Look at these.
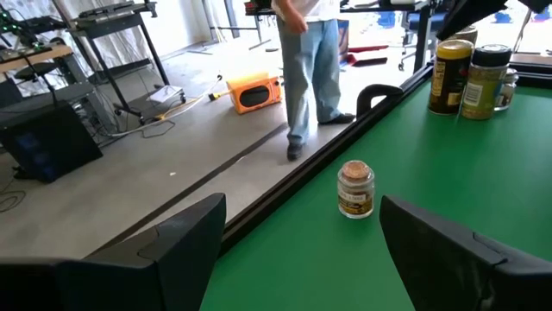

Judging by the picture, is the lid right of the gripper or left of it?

right

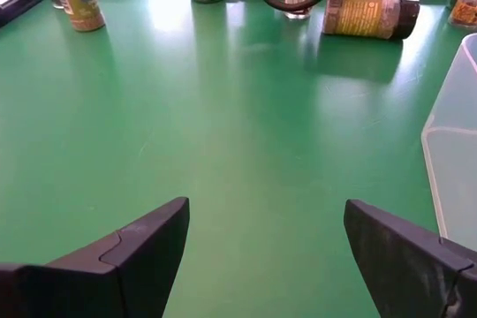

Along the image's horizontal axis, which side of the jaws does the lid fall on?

right

